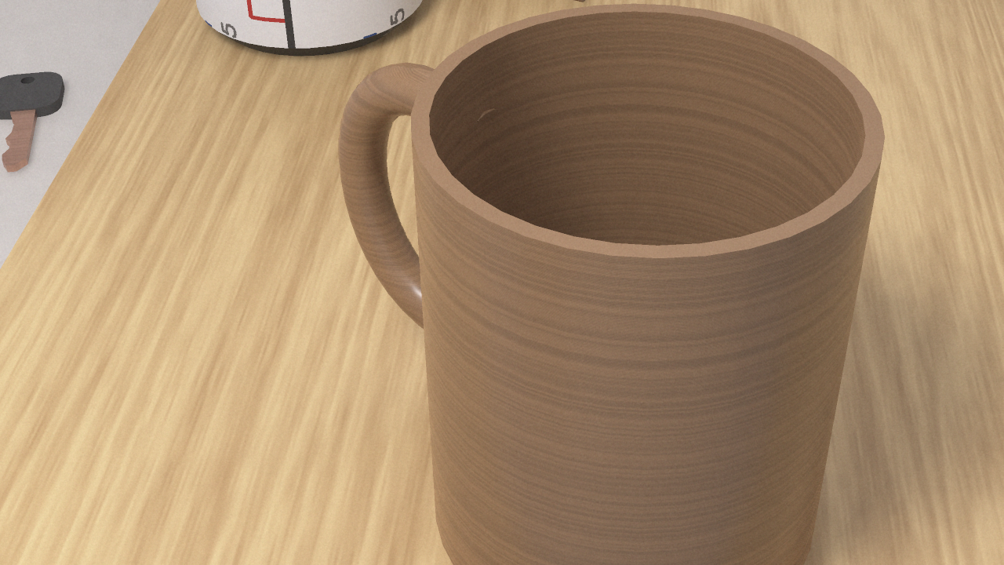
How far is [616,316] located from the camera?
209 millimetres

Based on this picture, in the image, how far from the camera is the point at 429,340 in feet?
0.810

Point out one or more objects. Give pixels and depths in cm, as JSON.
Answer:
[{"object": "key", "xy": [25, 110], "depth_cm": 40.5}]

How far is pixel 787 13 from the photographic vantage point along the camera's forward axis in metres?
0.446

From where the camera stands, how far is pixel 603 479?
231 millimetres

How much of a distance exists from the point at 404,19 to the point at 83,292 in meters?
0.142

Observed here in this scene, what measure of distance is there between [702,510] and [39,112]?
0.826 feet

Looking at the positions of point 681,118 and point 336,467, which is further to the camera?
point 336,467

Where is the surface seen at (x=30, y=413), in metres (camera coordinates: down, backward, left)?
(0.029, -0.310, 0.103)

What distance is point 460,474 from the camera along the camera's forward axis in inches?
9.99

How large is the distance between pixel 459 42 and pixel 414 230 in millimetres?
96

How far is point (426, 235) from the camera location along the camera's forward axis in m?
0.230

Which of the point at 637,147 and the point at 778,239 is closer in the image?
the point at 778,239

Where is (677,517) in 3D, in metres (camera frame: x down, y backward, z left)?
(0.039, -0.236, -0.029)

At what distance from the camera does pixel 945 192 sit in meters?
0.369

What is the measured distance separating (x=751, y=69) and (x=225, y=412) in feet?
0.442

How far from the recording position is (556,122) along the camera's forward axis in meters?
0.270

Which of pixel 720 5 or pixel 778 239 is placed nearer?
pixel 778 239
